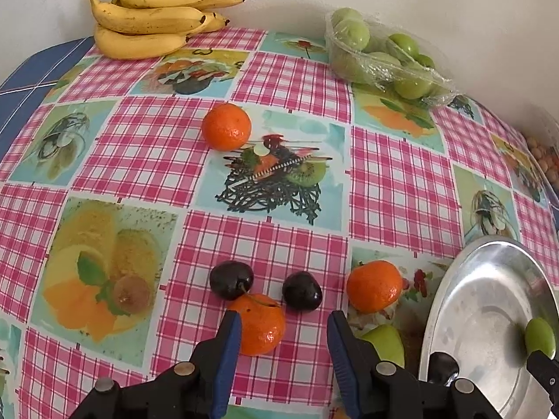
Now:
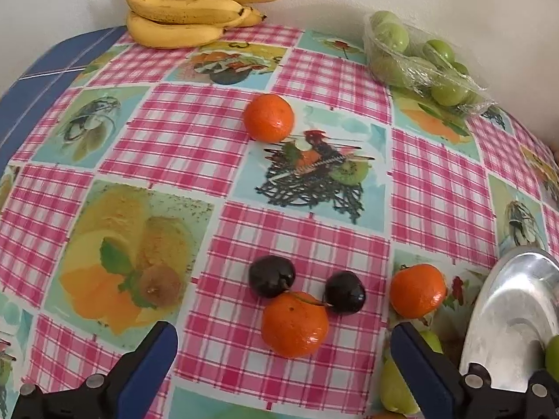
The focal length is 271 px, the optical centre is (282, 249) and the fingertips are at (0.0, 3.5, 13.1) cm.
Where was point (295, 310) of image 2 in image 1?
[251, 311]
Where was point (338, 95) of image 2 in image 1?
[297, 97]
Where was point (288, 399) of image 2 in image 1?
[256, 394]
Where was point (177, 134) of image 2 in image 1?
[142, 147]
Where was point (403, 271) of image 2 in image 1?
[359, 268]
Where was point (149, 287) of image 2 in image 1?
[121, 296]
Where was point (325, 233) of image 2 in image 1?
[283, 236]
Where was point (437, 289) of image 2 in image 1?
[392, 284]
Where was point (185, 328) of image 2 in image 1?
[157, 332]
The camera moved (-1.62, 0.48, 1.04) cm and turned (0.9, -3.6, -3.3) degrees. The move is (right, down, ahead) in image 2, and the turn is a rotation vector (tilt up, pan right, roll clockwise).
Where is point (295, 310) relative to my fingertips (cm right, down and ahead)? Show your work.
In image 1: (251, 311)
Lens distortion: small
Without the rotation = (251, 311) rotated by (-0.9, 3.6, 3.3) degrees = (264, 314)
Shift in x = 264 - 295 = -31 px
Pixels from centre = 264 - 282 = -18 px
Depth = (focal length × move right - pixels from centre × move ahead) / shift = (271 × (-1.62) - (-18) × 1.04) / (-31) = (-439.02 - (-18.72)) / (-31) = -420.3 / (-31) = 13.6 cm
Right of the camera = (x - centre x) × depth / focal length = (295 - 282) × 13.6 / 271 = 0.7 cm
Down from the camera = (y - centre y) × depth / focal length = (310 - 249) × 13.6 / 271 = 3.1 cm
Offset = (right, down, depth) - fingertips = (0.7, 3.1, 13.6) - (0.0, 3.5, 13.1) = (0.7, -0.4, 0.5) cm
Is that point where the fingertips would close? maybe
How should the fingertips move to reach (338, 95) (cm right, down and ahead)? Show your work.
In image 1: (297, 97)
Lens distortion: too large to triangulate
Depth ≈ 24.0 cm
Right of the camera ≈ 5.7 cm
Down from the camera ≈ -15.7 cm
Offset = (right, down, depth) - fingertips = (5.7, -15.7, 24.0) - (0.0, 3.5, 13.1) = (5.7, -19.2, 10.9) cm
Is that point where the fingertips would close? no
